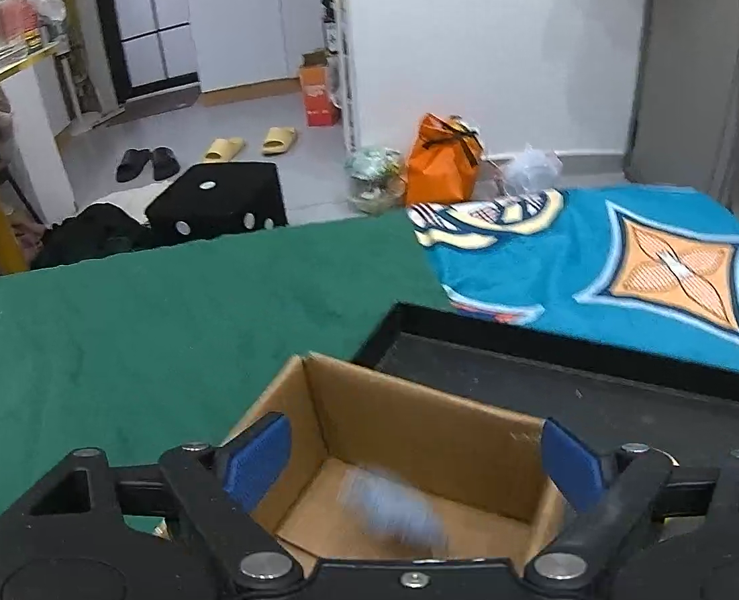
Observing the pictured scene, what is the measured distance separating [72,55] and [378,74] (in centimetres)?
231.7

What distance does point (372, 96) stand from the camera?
1366 mm

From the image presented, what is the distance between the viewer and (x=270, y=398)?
256 mm

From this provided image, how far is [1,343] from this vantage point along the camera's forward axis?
1.541 feet

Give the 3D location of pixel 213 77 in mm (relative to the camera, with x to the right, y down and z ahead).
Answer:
(-858, -1181, 2402)

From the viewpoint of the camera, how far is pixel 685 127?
46.27 inches

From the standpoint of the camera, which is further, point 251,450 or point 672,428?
point 672,428

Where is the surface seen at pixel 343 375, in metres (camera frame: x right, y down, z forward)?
(-0.015, 0.041, 0.273)

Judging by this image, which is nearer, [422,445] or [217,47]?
[422,445]

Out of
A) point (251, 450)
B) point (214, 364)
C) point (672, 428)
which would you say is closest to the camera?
point (251, 450)

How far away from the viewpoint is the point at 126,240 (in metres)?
1.177

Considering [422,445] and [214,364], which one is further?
[214,364]

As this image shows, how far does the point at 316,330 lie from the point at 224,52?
2395 millimetres

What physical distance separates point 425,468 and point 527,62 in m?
1.384

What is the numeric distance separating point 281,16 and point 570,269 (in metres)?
2.331

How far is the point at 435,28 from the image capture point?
1247mm

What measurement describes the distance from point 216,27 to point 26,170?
4.417ft

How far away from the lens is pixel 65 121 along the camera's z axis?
8.062ft

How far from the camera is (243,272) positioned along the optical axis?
52.2cm

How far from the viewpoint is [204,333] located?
454 mm

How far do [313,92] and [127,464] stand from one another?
1879 millimetres

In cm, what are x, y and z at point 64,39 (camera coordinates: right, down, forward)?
(-185.2, -152.5, 226.7)

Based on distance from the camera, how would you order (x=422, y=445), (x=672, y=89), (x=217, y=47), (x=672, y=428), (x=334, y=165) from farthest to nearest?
(x=217, y=47) → (x=334, y=165) → (x=672, y=89) → (x=672, y=428) → (x=422, y=445)
